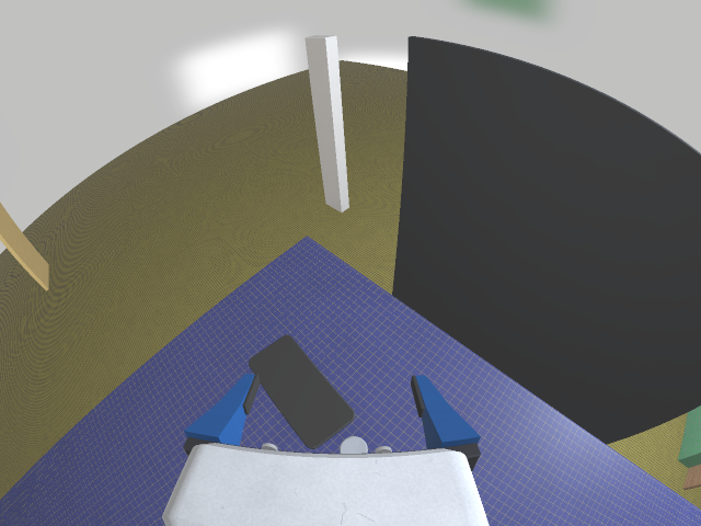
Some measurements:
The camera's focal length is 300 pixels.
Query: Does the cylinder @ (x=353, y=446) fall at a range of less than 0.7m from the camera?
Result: Yes.
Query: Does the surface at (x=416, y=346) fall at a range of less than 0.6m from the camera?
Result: Yes.
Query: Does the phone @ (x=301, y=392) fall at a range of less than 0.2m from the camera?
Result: No.
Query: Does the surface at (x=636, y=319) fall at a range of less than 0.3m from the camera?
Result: No.
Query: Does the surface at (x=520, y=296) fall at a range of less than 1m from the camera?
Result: Yes.
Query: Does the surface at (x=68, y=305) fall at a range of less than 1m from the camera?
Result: No.
